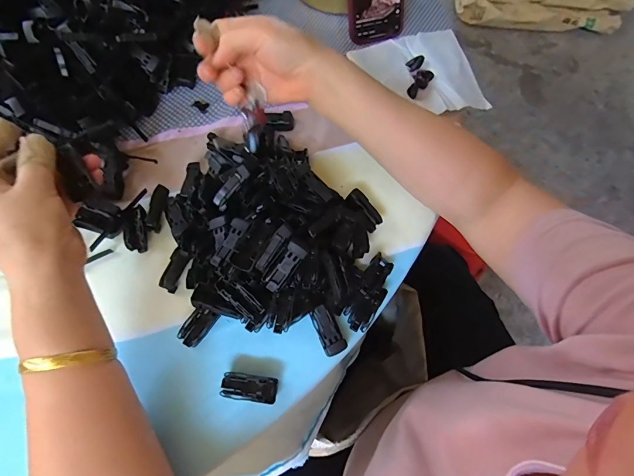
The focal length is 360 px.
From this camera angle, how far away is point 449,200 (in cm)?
34.3

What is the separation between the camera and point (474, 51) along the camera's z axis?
1734mm

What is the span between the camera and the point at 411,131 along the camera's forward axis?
326 millimetres

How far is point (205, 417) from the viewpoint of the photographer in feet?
0.976

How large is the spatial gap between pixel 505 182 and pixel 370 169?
134 millimetres

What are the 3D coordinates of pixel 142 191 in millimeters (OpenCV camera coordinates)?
(-183, -48, 374)

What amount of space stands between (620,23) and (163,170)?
236.8 centimetres

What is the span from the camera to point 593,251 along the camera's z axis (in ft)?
0.839

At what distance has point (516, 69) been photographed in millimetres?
1681

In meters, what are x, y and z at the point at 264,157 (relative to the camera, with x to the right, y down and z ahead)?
(-0.057, -0.086, 0.386)

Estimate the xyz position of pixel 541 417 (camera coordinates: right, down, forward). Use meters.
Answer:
(0.138, 0.111, 0.221)

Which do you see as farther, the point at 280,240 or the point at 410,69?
the point at 410,69

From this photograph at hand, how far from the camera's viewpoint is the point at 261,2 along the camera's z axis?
0.527 meters

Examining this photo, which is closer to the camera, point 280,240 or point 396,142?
point 280,240

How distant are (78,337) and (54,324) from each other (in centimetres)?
1.8

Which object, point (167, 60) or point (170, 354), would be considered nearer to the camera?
point (170, 354)

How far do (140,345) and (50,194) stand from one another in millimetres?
143

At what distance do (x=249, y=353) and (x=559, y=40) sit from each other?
2.215 m

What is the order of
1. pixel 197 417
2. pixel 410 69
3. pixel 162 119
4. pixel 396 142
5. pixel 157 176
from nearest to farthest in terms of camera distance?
pixel 197 417
pixel 396 142
pixel 157 176
pixel 162 119
pixel 410 69

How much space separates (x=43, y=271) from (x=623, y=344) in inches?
14.00

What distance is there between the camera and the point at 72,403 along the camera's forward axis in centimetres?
23.0

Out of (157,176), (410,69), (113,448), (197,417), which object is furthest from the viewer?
(410,69)

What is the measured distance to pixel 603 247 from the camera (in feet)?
0.831
